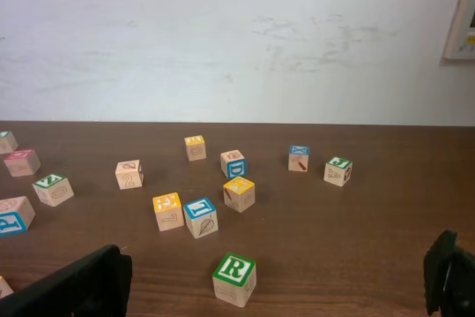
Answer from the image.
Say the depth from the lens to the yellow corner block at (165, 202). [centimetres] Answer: 34.2 centimetres.
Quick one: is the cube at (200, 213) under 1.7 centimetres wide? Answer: No.
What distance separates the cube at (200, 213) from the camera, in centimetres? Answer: 32.6 centimetres.
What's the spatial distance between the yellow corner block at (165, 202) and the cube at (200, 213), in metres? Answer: 0.049 metres.
